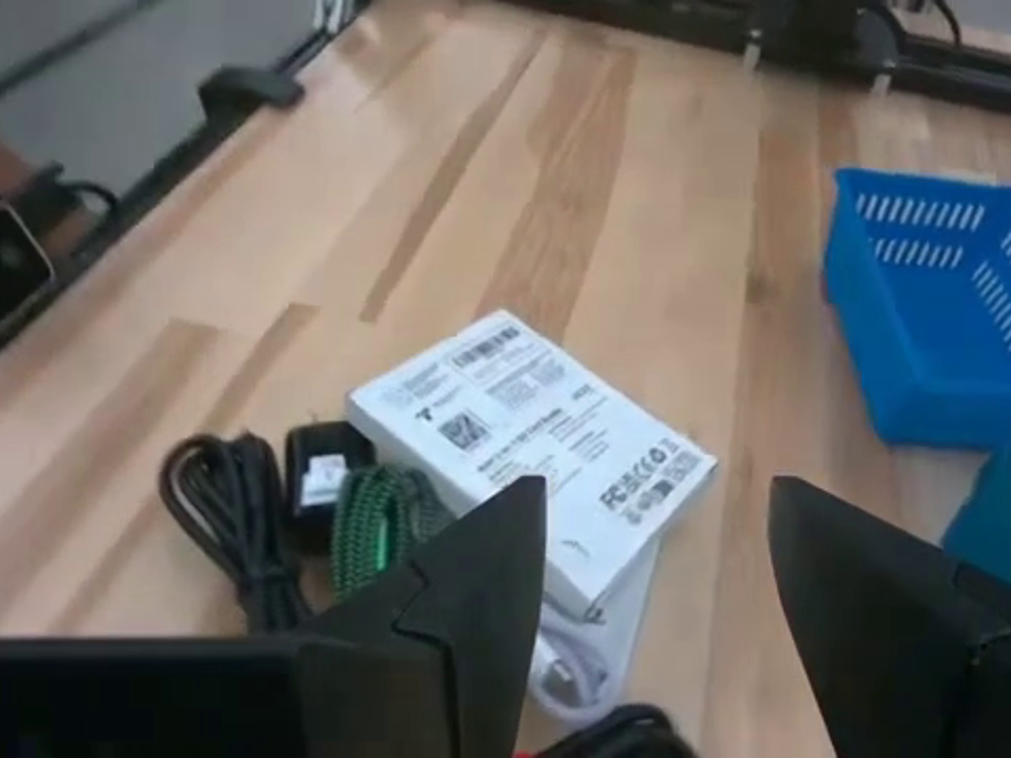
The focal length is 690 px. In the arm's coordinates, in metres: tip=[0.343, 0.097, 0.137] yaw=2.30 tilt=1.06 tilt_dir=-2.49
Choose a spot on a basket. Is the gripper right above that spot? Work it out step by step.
Basket: at (993, 348)
Spot straight below the gripper: (568, 702)
Error right in the picture: about 0.230 m
Error up in the picture: about 0.198 m
Picture right, in the arm's axes = (cos(yaw), sin(yaw)) = (cos(2.30), sin(2.30)) = (-0.666, 0.746)
Picture up, in the arm's axes = (-sin(yaw), cos(yaw)) = (-0.746, -0.666)
Move = error right * picture right + error up * picture up = 0.230 * (-0.666, 0.746) + 0.198 * (-0.746, -0.666) = (-0.301, 0.040) m
Target = tip + move = (0.343, 0.097) + (-0.301, 0.040) = (0.042, 0.137) m
Distance to move = sqrt((-0.301)^2 + 0.040^2) = 0.304 m
Lined up (within 0.02 m)? 0.304 >= 0.02, so no
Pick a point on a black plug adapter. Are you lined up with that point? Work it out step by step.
Black plug adapter: at (327, 449)
Spot straight below the gripper: (568, 702)
Error right in the picture: about -0.090 m
Error up in the picture: about 0.084 m
Picture right, in the arm's axes = (cos(yaw), sin(yaw)) = (cos(2.30), sin(2.30)) = (-0.666, 0.746)
Picture up, in the arm's axes = (-sin(yaw), cos(yaw)) = (-0.746, -0.666)
Move = error right * picture right + error up * picture up = -0.090 * (-0.666, 0.746) + 0.084 * (-0.746, -0.666) = (-0.003, -0.123) m
Target = tip + move = (0.343, 0.097) + (-0.003, -0.123) = (0.340, -0.026) m
Distance to move = sqrt((-0.003)^2 + (-0.123)^2) = 0.123 m
Lined up (within 0.02 m)? 0.123 >= 0.02, so no
